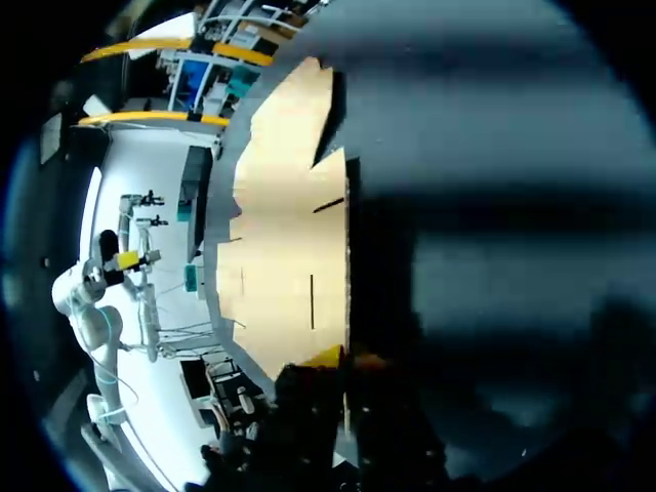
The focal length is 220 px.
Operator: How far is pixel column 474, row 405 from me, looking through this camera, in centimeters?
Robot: Estimated at 8.0 centimeters.
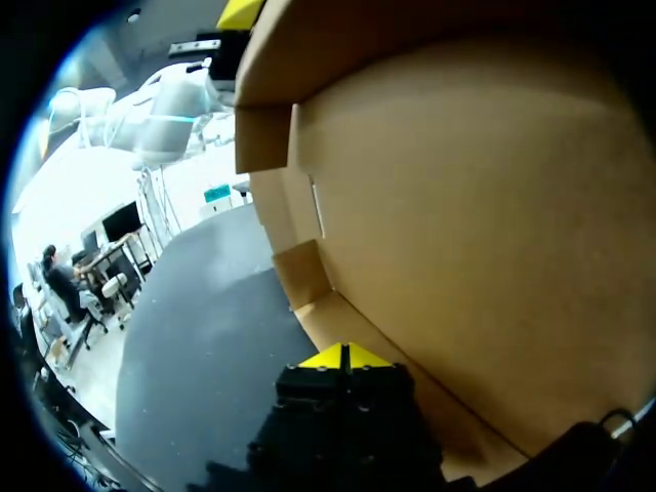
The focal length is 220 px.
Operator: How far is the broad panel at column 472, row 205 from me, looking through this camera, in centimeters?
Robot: Estimated at 4.8 centimeters.
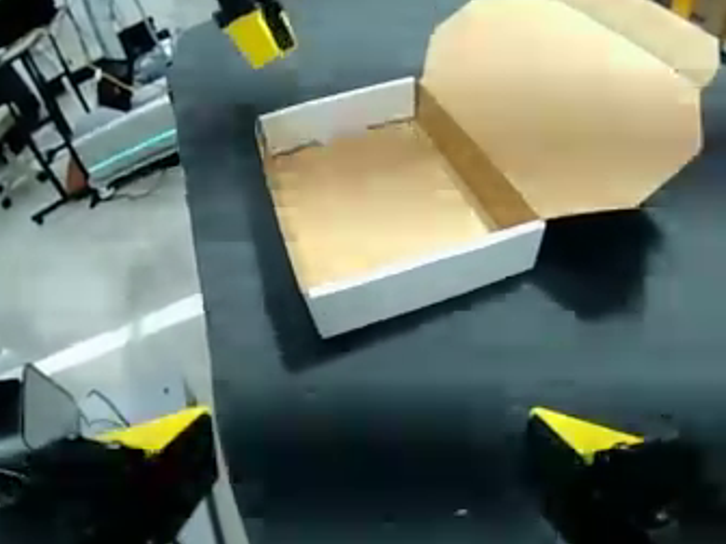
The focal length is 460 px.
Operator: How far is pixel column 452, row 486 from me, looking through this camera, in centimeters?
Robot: Estimated at 20.6 centimeters.
